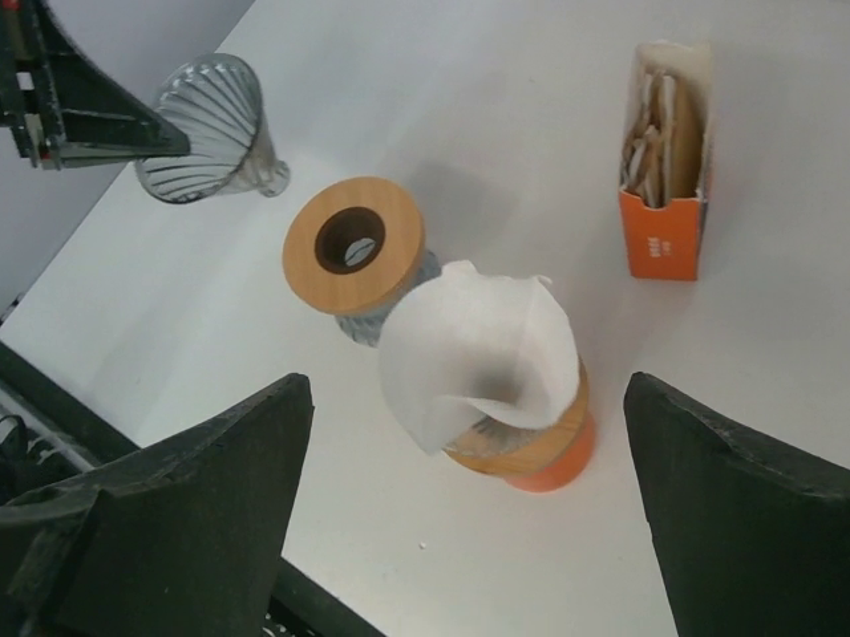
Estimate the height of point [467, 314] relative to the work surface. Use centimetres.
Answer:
20.3
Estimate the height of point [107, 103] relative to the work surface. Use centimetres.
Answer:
24.1
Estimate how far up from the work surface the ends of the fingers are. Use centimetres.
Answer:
32.8
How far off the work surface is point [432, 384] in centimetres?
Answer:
19.9
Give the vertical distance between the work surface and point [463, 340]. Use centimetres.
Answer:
19.9
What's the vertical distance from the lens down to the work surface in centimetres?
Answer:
46.7
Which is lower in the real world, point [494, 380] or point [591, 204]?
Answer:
point [591, 204]
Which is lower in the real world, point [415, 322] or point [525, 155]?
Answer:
point [525, 155]
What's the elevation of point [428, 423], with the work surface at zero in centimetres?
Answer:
21.0
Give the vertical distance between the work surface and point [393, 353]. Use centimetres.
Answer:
20.8
